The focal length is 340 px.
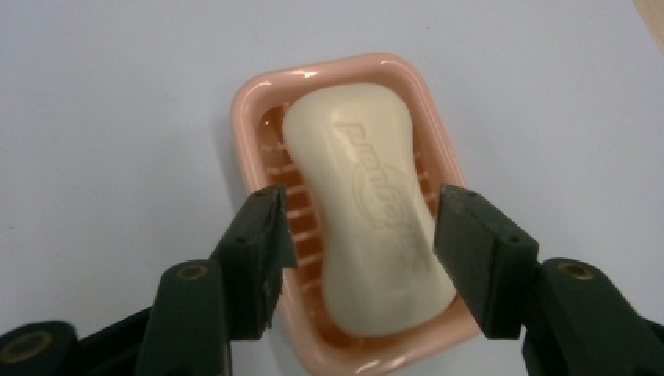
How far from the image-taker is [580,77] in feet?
0.668

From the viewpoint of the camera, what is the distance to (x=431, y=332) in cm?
12.6

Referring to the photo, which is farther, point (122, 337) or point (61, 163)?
point (61, 163)

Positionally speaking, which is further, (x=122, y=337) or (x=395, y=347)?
(x=395, y=347)

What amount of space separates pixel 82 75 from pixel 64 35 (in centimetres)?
2.2

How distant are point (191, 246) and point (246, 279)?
0.087m

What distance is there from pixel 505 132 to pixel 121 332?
0.192 m

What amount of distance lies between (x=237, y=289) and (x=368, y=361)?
7.2 centimetres

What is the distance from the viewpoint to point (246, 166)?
0.425ft

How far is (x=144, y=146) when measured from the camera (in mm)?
151

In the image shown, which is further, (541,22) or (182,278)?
(541,22)

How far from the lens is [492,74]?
192 millimetres

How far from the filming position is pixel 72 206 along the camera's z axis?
14.1 centimetres

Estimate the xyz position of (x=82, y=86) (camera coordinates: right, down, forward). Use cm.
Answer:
(-11.2, -4.6, 15.2)

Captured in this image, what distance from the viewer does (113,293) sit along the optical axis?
0.450 feet

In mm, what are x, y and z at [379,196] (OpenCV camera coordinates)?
(15, 2, 105)

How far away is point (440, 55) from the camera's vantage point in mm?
189

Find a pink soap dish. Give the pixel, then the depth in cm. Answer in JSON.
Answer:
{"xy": [252, 94], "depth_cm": 13.3}
